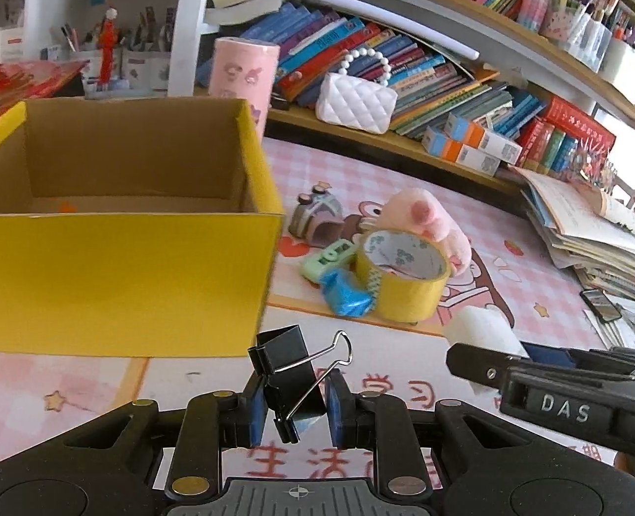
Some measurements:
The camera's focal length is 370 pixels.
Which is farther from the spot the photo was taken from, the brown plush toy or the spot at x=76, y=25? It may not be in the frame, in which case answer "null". null
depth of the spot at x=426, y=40 Depth: 54.7 cm.
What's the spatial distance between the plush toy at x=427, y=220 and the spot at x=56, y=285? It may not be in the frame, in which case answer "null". Roughly 30.4 cm.
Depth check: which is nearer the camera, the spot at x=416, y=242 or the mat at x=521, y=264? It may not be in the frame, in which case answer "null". That's the spot at x=416, y=242.
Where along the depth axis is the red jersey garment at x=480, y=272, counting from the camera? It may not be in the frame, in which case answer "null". null
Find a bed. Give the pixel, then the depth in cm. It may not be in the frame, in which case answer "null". null
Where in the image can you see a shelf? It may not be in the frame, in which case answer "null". x=398, y=145
